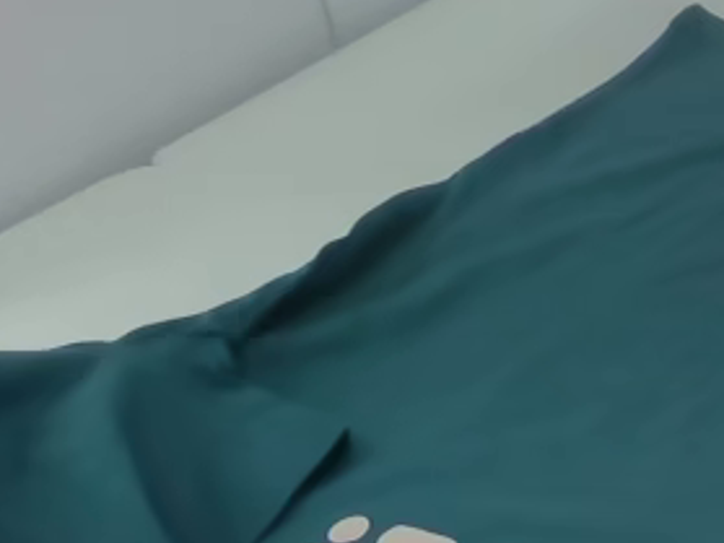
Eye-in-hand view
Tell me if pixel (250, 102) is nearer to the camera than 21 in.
no

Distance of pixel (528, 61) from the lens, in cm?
97.5 cm

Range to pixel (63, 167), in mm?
1049 mm

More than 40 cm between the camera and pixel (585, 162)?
yes

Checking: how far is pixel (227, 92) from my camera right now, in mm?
1127 mm

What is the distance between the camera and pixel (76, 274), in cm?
86.6 cm

